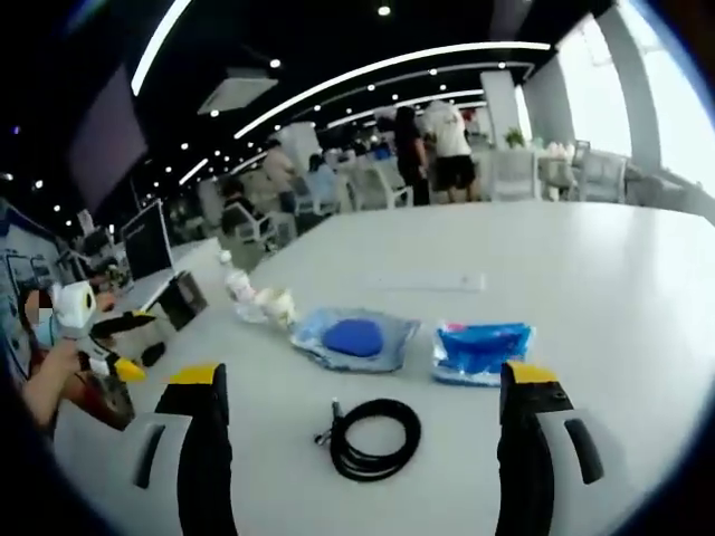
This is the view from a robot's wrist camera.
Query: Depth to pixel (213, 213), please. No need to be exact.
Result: 4.9 m
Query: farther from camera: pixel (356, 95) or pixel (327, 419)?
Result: pixel (356, 95)
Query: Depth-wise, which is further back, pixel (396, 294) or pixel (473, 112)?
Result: pixel (473, 112)
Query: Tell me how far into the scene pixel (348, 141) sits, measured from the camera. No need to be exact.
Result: 3.1 m
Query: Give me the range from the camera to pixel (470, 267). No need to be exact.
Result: 0.5 m
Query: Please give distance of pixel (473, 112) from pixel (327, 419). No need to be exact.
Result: 6.2 m
